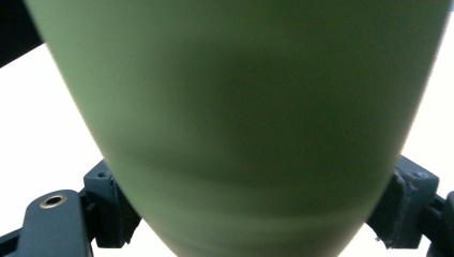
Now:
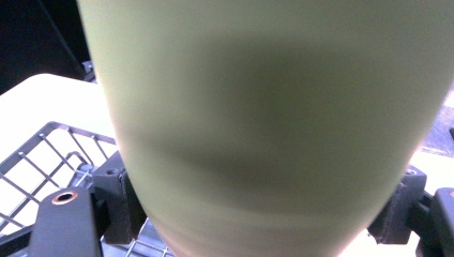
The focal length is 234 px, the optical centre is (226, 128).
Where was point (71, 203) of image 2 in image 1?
on the gripper
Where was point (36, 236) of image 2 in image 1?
on the gripper
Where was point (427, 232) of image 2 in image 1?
on the gripper
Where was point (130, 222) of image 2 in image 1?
on the gripper
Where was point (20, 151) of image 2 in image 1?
out of view
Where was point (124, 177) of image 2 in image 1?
on the gripper
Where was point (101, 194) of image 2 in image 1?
on the gripper
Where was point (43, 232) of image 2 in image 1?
on the gripper
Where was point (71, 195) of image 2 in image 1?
on the gripper
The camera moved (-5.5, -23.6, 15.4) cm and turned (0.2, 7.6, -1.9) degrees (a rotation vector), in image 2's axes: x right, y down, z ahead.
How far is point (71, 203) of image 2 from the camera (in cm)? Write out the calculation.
Same point in image 1: it moves with the camera, so can't triangulate
Estimated depth: about 6.2 cm
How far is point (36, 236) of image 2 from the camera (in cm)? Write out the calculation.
Same point in image 1: it moves with the camera, so can't triangulate
Estimated depth: about 5.2 cm
